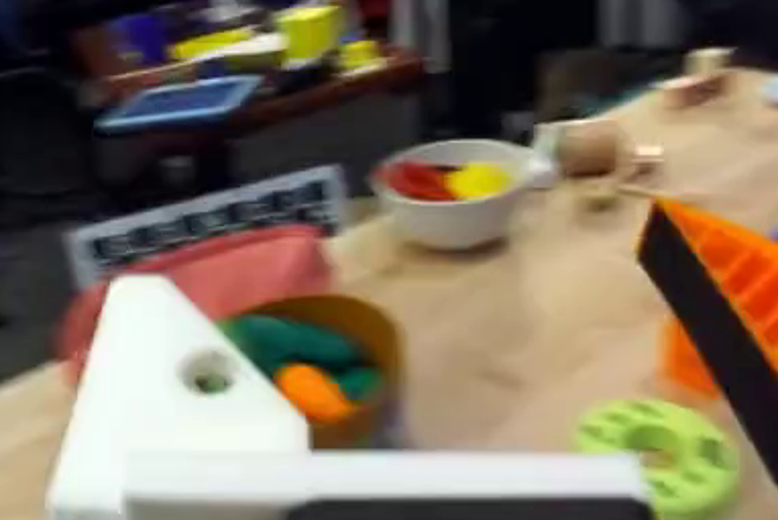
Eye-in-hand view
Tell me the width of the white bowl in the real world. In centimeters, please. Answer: approximately 13.3 cm
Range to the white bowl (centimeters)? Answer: approximately 67.7 cm
